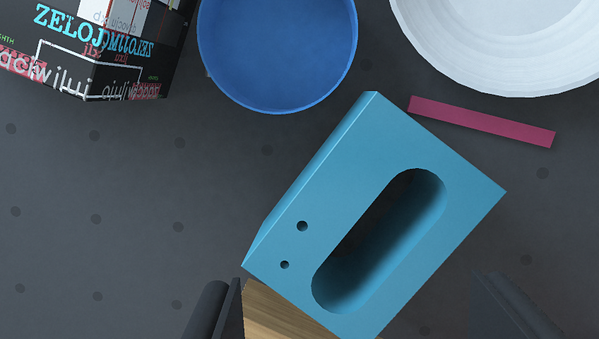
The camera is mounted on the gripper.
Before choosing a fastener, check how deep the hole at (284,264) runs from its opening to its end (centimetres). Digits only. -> 0.7
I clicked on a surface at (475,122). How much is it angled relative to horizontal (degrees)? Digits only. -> 0
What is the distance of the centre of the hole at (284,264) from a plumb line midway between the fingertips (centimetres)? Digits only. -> 3.8
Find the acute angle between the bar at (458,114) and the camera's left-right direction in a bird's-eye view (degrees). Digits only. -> 14
